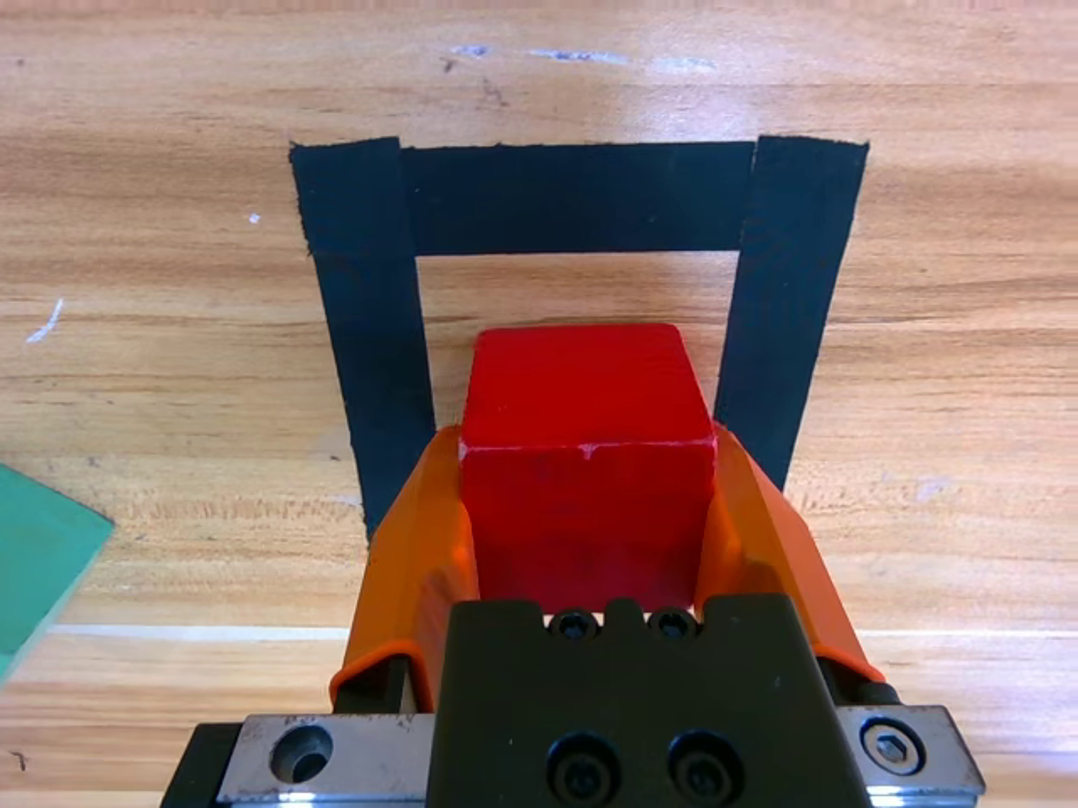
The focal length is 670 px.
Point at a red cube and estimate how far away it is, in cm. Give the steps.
Location: (590, 433)
Opposite edges: (462, 470), (715, 466)
Size in pixels = √((715 - 462)² + (470 - 466)²) = 253 px
Physical size ≈ 4.0 cm
Distance from the camera = focal length · physical size / size in pixels = 670 · 4.0 / 253 = 10.6 cm
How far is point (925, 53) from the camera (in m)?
0.11
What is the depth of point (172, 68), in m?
0.11
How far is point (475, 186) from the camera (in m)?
0.12
